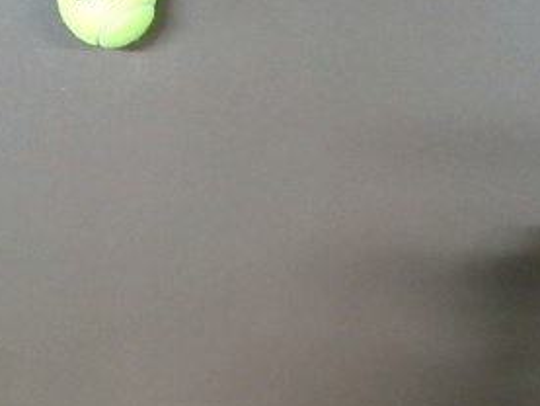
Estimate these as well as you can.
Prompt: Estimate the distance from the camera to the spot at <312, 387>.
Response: ~64.2 cm

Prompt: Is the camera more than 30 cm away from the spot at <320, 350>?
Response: Yes

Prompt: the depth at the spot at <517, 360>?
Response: ~63.9 cm

